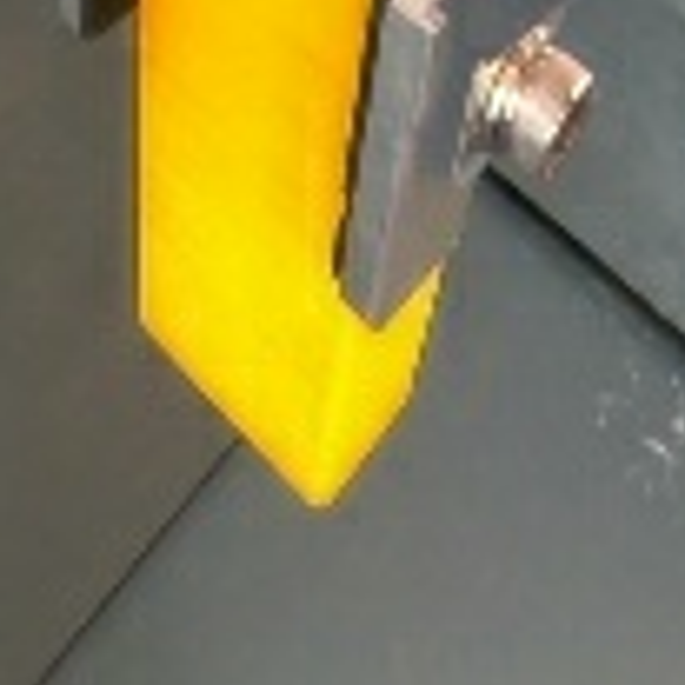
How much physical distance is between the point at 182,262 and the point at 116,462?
0.215 m

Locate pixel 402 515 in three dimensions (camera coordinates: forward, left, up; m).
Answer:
(0.432, -0.023, -0.052)

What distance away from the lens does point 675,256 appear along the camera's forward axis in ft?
1.589

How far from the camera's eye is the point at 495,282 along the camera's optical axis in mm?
490

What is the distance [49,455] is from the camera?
1.190ft

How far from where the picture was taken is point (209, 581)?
0.403 m

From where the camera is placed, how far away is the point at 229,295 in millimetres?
175

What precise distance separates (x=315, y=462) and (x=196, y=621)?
0.228 meters

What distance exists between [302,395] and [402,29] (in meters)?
0.076

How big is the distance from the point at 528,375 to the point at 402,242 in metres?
0.353

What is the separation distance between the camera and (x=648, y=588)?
43.9 centimetres

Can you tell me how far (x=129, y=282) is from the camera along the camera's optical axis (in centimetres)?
38.2

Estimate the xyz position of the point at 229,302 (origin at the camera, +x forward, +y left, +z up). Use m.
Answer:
(0.176, 0.019, 0.005)

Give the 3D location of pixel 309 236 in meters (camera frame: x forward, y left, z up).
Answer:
(0.154, 0.005, 0.012)

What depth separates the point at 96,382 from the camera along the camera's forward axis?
37.4cm

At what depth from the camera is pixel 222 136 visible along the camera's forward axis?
156 millimetres

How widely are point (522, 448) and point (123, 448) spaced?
17.1 cm
